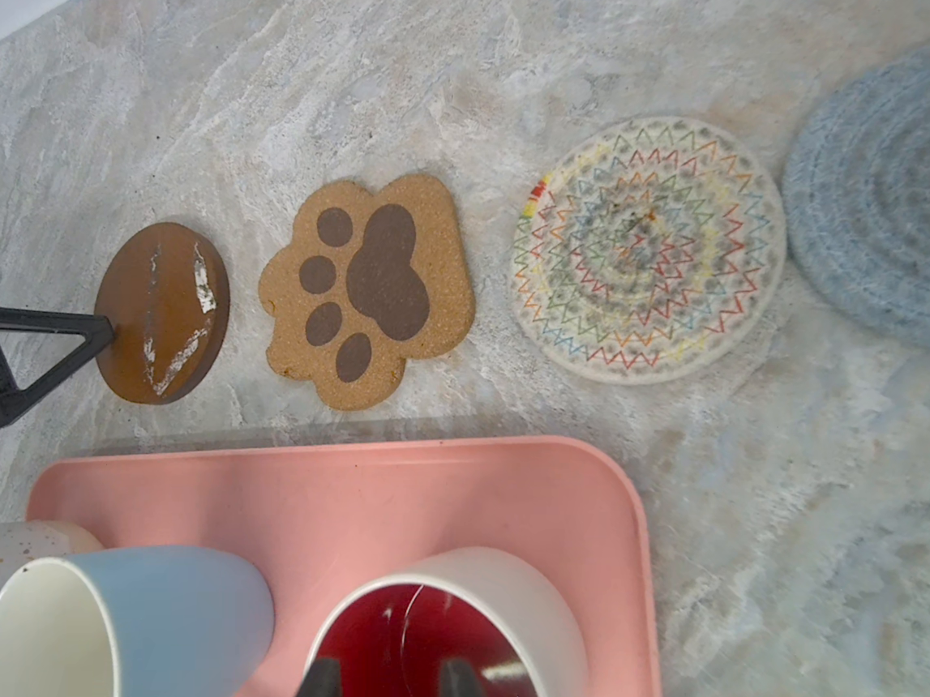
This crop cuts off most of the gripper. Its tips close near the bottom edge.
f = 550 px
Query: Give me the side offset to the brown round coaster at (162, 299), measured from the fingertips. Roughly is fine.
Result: 15 centimetres left
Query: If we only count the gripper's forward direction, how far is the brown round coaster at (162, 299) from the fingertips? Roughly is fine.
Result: approximately 27 centimetres
